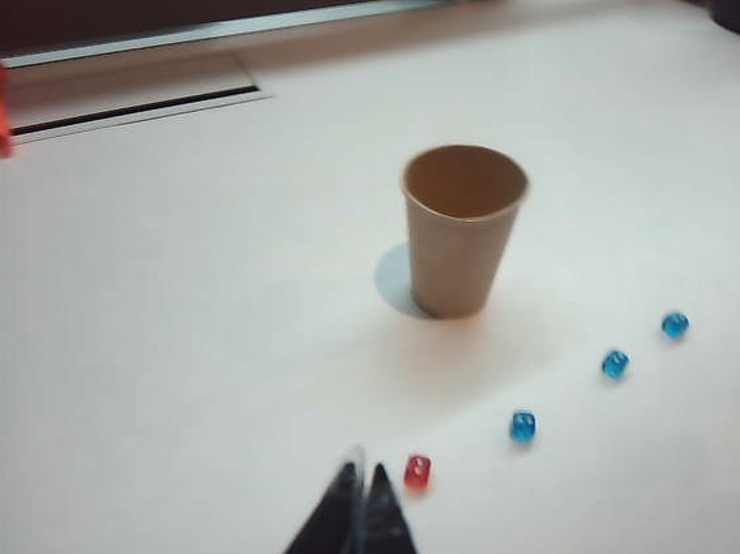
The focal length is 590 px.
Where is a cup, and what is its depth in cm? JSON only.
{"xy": [463, 228], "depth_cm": 31.0}
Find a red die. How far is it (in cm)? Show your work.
Position in the image: (419, 471)
Edges: (414, 493), (420, 454)
Span in the image = sqrt((420 - 414)^2 + (493 - 454)^2) = 39 px
Actual span: about 2.0 cm
Depth = focal length * actual span / span in the image = 590 * 2.0 / 39 = 30.3 cm
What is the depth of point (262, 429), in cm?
31.2
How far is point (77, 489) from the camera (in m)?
0.28
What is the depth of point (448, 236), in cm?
31.6
